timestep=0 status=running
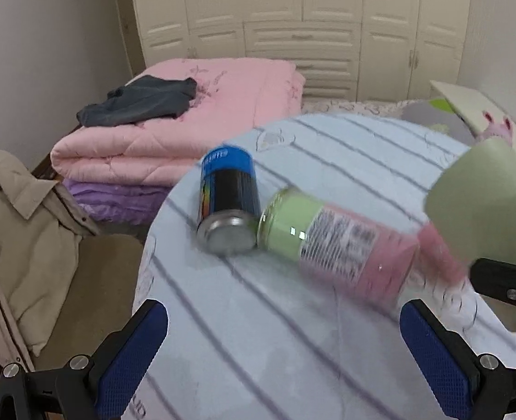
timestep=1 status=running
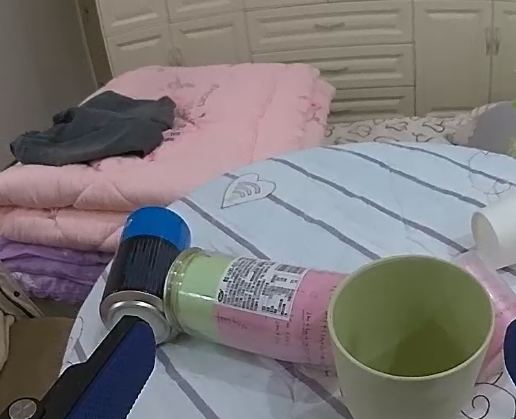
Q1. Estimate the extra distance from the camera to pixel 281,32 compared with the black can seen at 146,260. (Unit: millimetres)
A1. 1550 mm

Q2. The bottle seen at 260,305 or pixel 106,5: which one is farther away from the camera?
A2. pixel 106,5

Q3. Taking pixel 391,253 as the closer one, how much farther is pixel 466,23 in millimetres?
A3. 1300 mm

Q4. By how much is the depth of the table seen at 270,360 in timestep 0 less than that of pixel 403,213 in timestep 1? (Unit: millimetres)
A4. 200 mm

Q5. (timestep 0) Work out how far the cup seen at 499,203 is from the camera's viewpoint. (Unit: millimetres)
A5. 100 mm

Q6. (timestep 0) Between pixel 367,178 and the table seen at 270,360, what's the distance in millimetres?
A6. 253 mm

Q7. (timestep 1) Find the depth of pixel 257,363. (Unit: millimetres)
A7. 282 mm

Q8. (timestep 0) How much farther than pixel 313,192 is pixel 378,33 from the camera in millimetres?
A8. 1155 mm

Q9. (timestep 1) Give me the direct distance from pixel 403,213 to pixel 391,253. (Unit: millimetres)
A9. 60 mm

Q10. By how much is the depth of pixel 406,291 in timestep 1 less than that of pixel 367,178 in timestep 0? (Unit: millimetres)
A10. 139 mm

